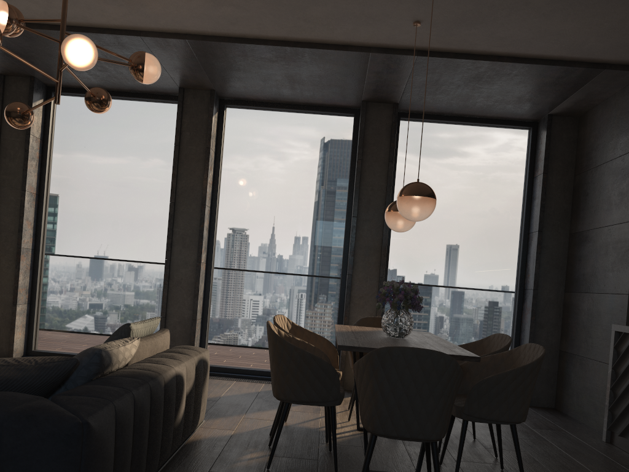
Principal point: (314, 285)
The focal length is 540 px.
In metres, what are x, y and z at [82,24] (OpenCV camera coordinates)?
(-1.91, -2.15, 4.47)

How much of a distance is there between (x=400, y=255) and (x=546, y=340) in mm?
1748

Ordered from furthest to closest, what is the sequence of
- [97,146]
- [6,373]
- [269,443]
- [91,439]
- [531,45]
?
[97,146] > [531,45] > [269,443] > [6,373] > [91,439]

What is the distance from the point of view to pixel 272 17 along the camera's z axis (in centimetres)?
409

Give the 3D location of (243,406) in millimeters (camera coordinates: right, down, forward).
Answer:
(-600, 1020, 4584)

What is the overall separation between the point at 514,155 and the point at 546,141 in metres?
0.38

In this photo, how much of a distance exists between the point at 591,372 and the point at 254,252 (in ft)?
11.6

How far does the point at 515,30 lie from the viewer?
398 cm

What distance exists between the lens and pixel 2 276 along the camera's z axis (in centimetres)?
575

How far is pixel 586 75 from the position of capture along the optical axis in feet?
14.9

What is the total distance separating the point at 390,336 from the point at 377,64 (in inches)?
97.6

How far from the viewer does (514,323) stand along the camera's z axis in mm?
5871

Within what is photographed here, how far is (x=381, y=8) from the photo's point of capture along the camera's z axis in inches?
150

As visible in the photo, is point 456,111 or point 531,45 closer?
point 531,45

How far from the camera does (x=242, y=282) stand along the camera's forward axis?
5.95 m

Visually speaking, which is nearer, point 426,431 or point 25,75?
point 426,431

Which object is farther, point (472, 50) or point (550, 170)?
point (550, 170)

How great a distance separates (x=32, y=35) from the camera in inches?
183

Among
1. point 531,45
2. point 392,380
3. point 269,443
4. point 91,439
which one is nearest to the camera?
point 91,439

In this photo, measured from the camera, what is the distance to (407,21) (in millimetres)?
3974

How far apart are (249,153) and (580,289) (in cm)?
367

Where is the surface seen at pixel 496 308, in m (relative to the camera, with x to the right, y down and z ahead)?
(1.97, 0.24, 5.88)

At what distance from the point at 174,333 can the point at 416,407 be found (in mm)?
3725
